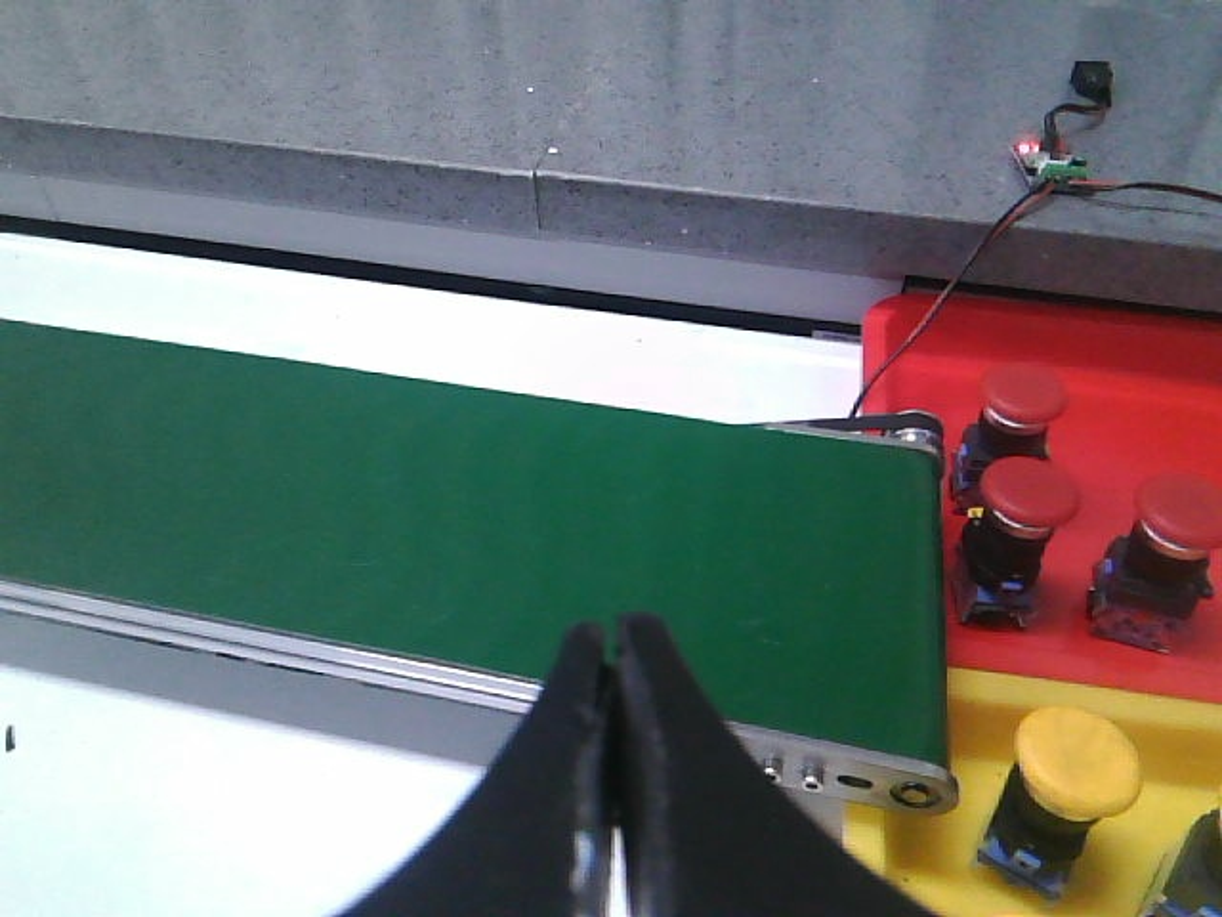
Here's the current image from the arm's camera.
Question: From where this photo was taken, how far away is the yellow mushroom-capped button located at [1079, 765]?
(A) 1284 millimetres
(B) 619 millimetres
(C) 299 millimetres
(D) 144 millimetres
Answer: C

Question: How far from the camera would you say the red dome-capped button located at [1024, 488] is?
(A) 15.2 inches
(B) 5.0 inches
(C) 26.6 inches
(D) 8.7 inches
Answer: A

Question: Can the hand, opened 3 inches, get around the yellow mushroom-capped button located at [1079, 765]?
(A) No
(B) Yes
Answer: B

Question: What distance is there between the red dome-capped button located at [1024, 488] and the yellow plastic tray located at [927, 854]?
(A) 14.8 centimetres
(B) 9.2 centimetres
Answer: A

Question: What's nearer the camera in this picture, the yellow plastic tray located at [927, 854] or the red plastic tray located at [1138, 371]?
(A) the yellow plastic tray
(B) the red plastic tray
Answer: A

